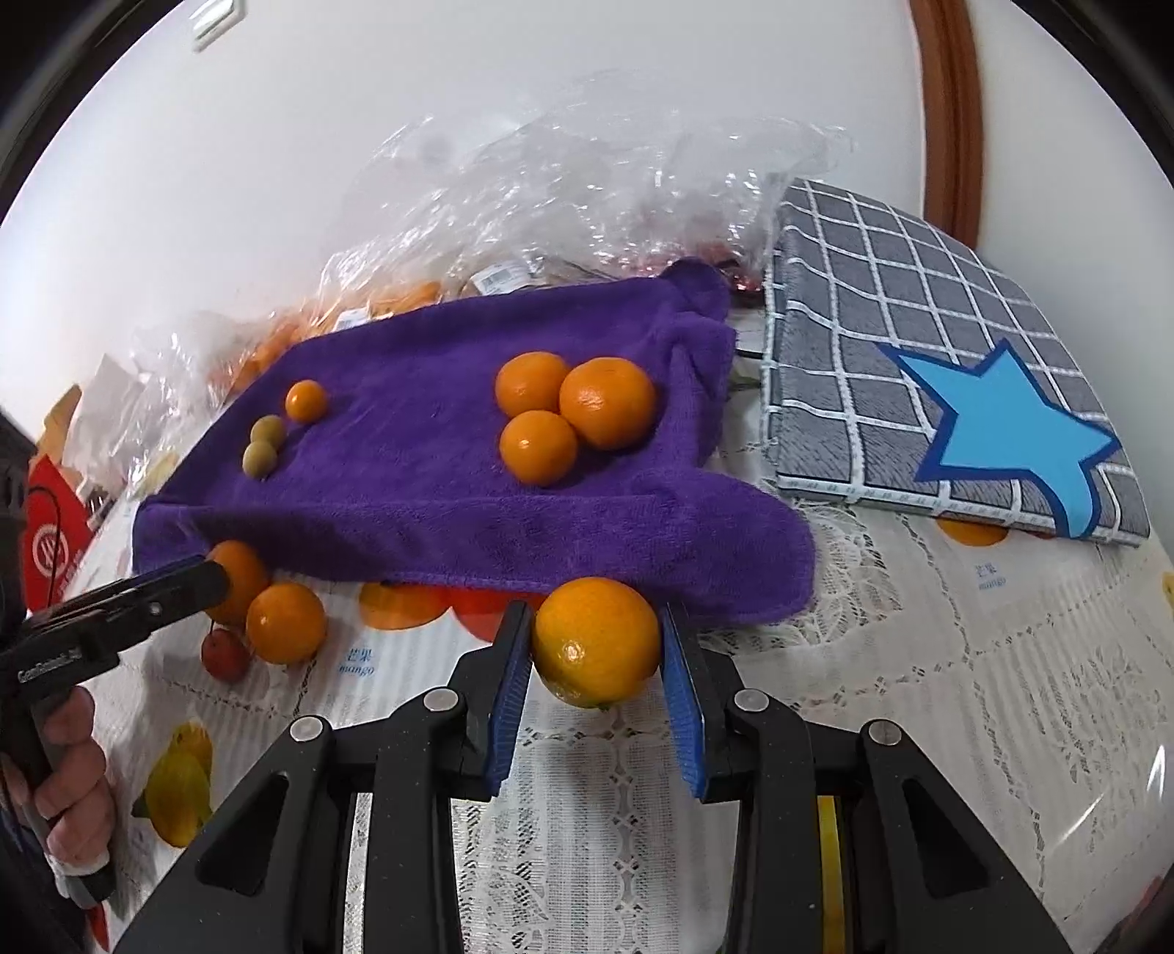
1. What's the minimum gripper opening that fits around the small orange fruit seen at 605,398 (millimetres)? Roughly is fine. Answer in JSON.
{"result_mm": 39}
